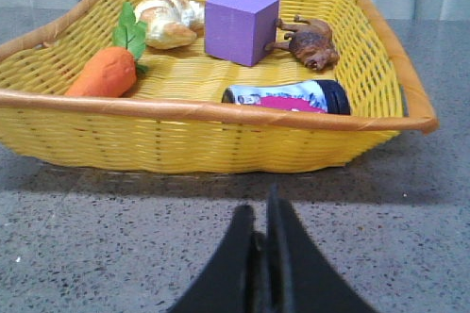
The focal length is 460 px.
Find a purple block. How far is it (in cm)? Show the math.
Position in the image: (242, 24)
Opposite edges: (205, 18), (276, 34)
Size in the image = sqrt((276 - 205)^2 + (34 - 18)^2) = 73 px
Actual size: about 8.0 cm
Depth = focal length * actual size / size in the image = 460 * 8.0 / 73 = 50.4 cm
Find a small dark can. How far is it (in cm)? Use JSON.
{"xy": [287, 96], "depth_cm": 29.8}
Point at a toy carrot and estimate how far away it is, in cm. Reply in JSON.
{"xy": [109, 68], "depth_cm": 38.3}
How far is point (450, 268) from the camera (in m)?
0.235
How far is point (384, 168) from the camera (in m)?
0.322
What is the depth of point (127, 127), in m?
0.258
